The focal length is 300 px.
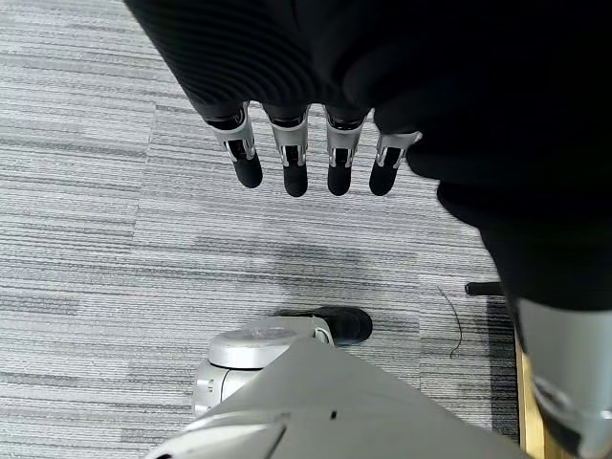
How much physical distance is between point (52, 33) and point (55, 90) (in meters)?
0.137

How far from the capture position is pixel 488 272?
2.049 feet

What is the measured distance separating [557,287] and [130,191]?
0.653 metres

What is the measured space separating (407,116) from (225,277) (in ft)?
1.758

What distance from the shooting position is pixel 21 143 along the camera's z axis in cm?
56.6

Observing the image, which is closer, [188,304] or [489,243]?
[489,243]

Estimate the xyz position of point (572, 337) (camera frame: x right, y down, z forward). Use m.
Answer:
(0.077, 0.027, 0.088)

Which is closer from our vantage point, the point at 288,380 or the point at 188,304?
the point at 288,380

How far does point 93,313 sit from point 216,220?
26.6cm

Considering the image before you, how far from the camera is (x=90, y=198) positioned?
0.562 metres

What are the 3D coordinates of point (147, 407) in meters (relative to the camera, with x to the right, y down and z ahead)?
(-0.282, 0.276, 0.514)

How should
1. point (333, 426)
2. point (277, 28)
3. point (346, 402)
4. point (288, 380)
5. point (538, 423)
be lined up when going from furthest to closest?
1. point (538, 423)
2. point (288, 380)
3. point (346, 402)
4. point (333, 426)
5. point (277, 28)

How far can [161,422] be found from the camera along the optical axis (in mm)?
512

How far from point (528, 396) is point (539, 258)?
547 mm

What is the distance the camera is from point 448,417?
0.405 feet

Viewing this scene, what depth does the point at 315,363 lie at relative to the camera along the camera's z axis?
0.705ft

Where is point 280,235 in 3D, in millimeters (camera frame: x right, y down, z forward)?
(-63, -22, 588)

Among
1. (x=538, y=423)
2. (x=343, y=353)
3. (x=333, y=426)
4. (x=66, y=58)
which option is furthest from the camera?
(x=66, y=58)

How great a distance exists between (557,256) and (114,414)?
653mm

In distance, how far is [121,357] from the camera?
522mm

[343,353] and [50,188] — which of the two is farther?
[50,188]

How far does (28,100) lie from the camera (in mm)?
582

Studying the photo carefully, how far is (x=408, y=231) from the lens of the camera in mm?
622
